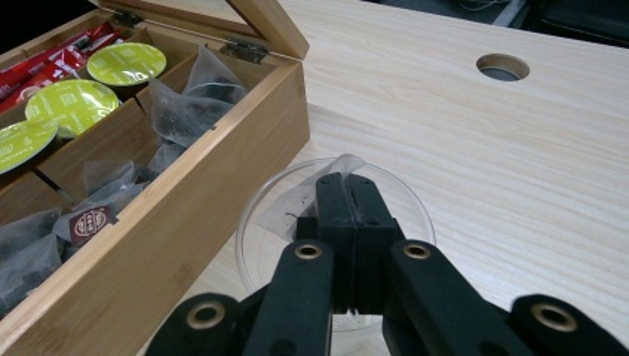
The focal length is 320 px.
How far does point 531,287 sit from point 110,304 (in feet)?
0.752

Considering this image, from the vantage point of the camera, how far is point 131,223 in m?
0.148

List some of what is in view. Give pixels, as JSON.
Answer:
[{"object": "translucent tea bag", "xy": [297, 203]}]

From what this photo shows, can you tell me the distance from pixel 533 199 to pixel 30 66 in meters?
0.376

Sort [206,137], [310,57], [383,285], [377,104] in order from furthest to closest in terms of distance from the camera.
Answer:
[310,57] > [377,104] > [206,137] > [383,285]

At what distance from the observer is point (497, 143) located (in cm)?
26.4

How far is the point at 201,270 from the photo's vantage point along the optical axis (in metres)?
0.207

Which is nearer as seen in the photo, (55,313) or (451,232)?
(55,313)

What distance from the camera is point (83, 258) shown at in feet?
0.451

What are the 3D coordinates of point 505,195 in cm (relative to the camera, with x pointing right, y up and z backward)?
(13.8, -1.3, -23.2)

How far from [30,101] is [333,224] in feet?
0.796

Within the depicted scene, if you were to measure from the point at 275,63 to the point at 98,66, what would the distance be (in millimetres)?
129

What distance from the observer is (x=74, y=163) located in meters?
0.189

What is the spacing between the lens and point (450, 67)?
33.5 cm

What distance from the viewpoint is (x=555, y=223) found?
0.215 meters

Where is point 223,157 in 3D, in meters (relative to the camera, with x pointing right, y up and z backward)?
(-0.052, 0.011, -0.186)

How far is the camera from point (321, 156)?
267 millimetres

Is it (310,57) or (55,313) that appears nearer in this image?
(55,313)
